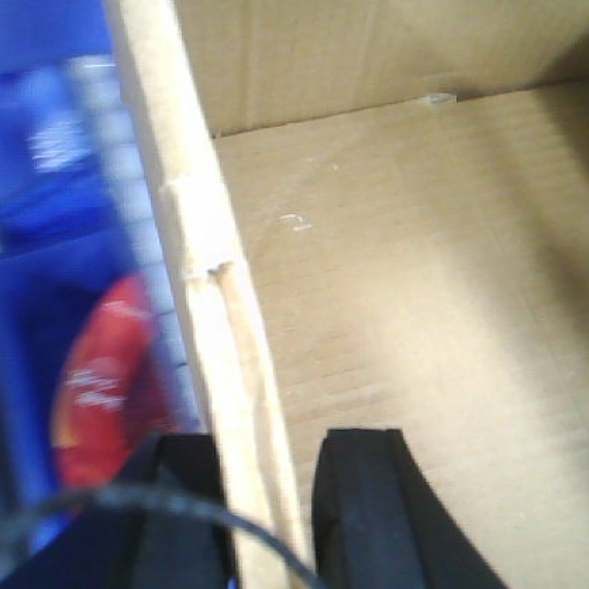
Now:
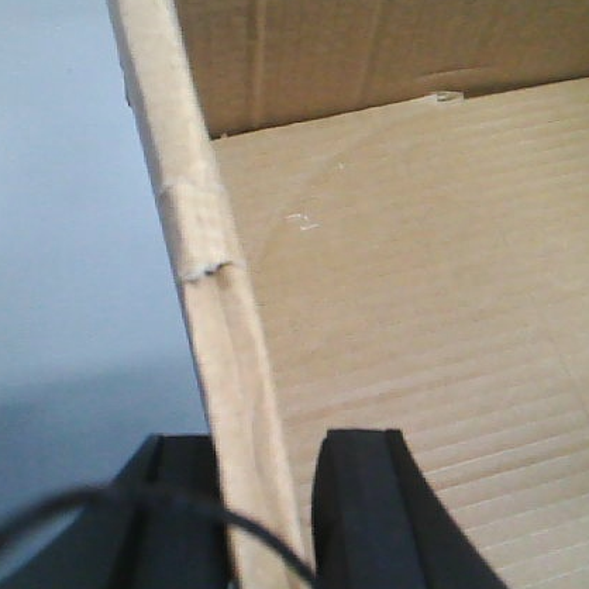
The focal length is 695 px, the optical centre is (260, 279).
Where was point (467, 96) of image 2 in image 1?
[459, 98]
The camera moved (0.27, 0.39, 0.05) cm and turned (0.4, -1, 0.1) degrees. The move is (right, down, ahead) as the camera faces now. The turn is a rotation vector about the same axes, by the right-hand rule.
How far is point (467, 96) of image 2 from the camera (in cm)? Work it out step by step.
Match in image 1: (459, 98)
Lens distortion: small
Without the rotation = (459, 98) rotated by (-0.4, 1, -0.1) degrees = (472, 102)
Disparity in y = 102 - 96 = 6 px, too small to triangulate
Depth by eye ≈ 36.1 cm
